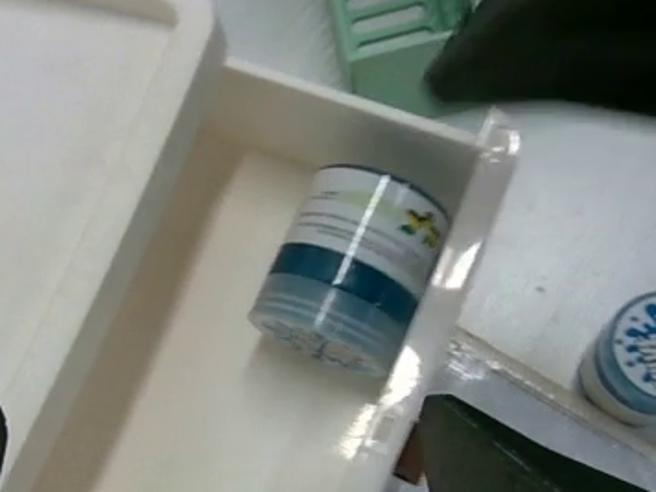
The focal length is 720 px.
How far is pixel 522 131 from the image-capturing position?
0.538m

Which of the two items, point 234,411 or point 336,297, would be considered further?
point 234,411

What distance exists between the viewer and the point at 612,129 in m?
0.530

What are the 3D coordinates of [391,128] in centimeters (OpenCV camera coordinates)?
(2.4, -4.6, 30.2)

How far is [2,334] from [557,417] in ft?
1.102

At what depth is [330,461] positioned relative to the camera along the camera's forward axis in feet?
1.008

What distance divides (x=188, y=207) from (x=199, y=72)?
8.4cm

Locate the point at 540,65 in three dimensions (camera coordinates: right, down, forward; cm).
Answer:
(4.2, -3.6, 15.7)

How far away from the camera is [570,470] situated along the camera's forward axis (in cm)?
10.2

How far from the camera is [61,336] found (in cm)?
24.9

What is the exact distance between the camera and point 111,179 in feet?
0.889

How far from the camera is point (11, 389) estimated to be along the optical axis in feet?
0.796

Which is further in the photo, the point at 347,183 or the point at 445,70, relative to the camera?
the point at 347,183

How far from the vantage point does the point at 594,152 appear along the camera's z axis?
52.5cm

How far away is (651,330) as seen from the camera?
0.406m

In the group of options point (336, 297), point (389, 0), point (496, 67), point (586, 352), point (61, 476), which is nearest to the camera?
point (496, 67)

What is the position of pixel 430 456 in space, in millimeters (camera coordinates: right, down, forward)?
(20, 42, 142)

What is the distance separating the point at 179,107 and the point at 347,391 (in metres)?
0.140

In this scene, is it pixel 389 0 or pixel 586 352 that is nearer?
pixel 586 352

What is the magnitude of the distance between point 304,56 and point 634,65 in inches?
18.00

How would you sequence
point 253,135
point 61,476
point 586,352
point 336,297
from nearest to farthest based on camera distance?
1. point 336,297
2. point 61,476
3. point 253,135
4. point 586,352

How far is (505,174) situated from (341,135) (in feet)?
0.246
